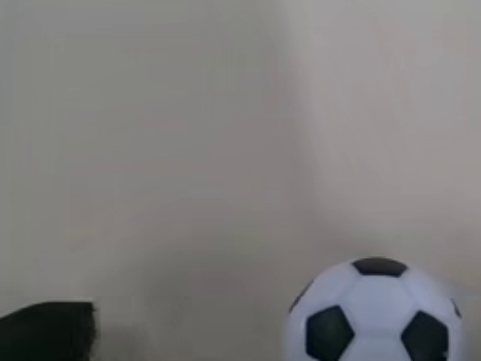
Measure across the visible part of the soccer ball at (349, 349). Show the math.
Actual size ≈ 2.1 cm
Opposite edges: (284, 349), (464, 349)
Apparent size = 464 − 284 = 180 px
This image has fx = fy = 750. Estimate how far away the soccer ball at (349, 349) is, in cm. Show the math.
Distance = focal length × actual size ÷ apparent size = 750 × 2.1 ÷ 180 = 8.8 cm
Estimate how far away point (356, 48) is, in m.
0.134
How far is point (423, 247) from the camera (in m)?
0.113
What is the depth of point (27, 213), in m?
0.113
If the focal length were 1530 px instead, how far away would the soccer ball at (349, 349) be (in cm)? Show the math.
Distance = focal length × actual size ÷ apparent size = 1530 × 2.1 ÷ 180 = 17.9 cm
